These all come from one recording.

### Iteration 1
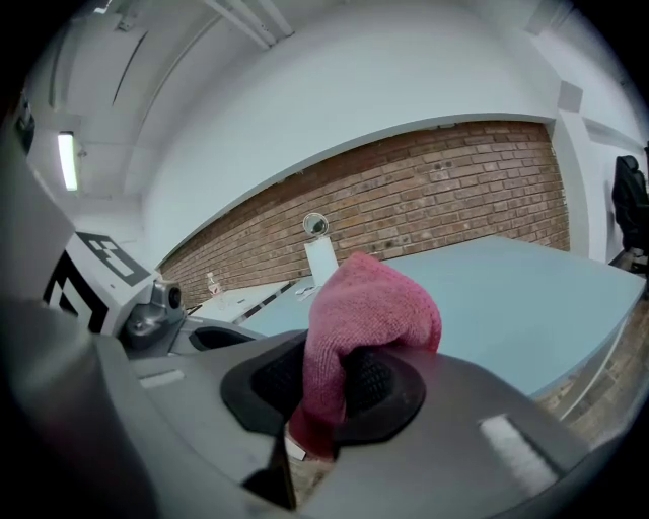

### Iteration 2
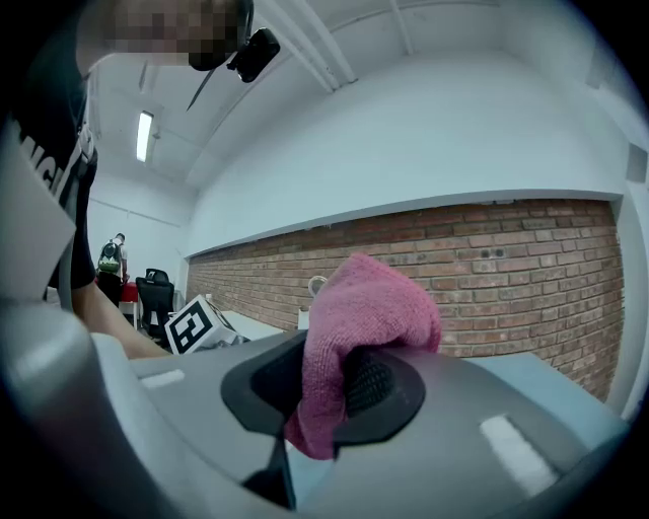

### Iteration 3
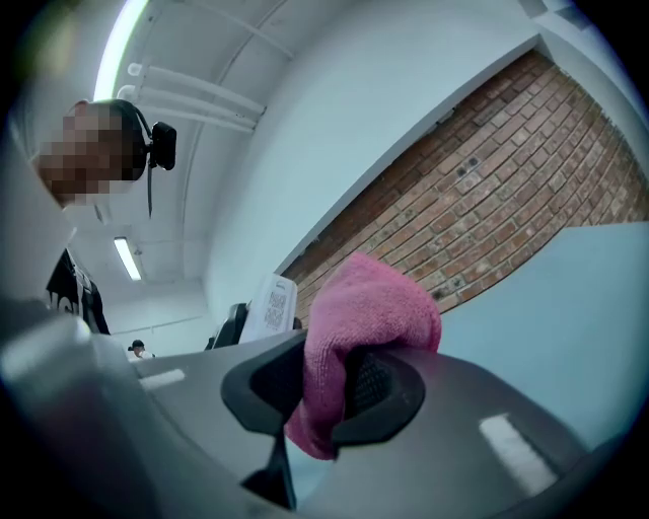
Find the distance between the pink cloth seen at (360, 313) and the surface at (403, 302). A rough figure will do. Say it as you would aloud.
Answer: One inch
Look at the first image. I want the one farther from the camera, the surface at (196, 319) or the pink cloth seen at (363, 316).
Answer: The surface at (196, 319)
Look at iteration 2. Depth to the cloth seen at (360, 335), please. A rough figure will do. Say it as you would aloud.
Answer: Three inches
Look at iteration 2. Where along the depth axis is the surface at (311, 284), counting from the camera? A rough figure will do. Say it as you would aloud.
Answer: Twenty-seven inches
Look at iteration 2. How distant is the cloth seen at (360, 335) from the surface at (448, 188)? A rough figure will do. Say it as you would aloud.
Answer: Twenty-eight inches
